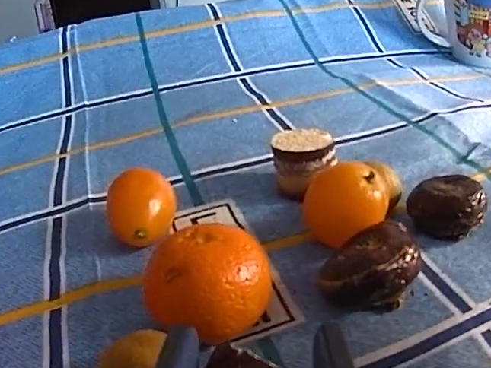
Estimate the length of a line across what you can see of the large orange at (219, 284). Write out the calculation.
True size ≈ 4.4 cm
Endpoints: (152, 254), (266, 305)
Size in the image = sqrt((266 - 152)^2 + (305 - 254)^2) = 125 px
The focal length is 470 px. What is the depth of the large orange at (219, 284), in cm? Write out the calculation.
Depth = focal length * true size / size in the image = 470 * 4.4 / 125 = 16.5 cm
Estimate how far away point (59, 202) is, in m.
0.25
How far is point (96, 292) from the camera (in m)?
0.19
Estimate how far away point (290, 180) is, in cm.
23.7
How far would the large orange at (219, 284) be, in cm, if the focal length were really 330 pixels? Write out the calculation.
Depth = focal length * true size / size in the image = 330 * 4.4 / 125 = 11.6 cm
